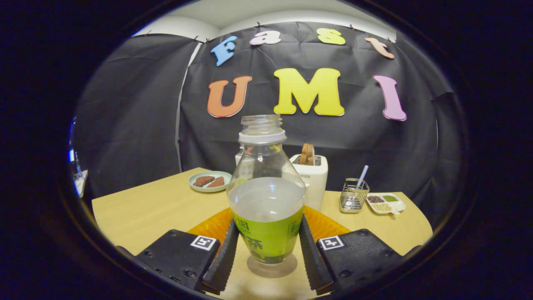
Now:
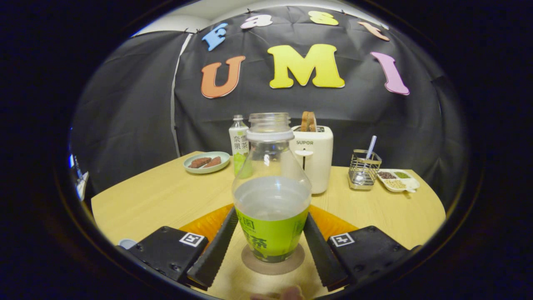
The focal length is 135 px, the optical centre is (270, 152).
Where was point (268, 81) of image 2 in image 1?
[273, 106]
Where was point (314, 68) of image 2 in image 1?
[316, 95]
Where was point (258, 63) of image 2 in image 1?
[264, 85]
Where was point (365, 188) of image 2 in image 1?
[354, 211]
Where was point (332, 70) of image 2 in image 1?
[334, 97]
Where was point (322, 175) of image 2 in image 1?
[316, 202]
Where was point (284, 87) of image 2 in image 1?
[287, 113]
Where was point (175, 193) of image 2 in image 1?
[182, 208]
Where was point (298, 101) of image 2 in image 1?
[299, 128]
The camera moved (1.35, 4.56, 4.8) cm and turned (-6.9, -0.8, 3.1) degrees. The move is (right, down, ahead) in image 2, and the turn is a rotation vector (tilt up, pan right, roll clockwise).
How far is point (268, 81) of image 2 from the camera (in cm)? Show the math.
Match in image 1: (273, 106)
Lens distortion: too large to triangulate
Estimated depth ≈ 53.0 cm
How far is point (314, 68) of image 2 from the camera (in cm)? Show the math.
Match in image 1: (316, 95)
Lens distortion: too large to triangulate
Estimated depth ≈ 44.8 cm
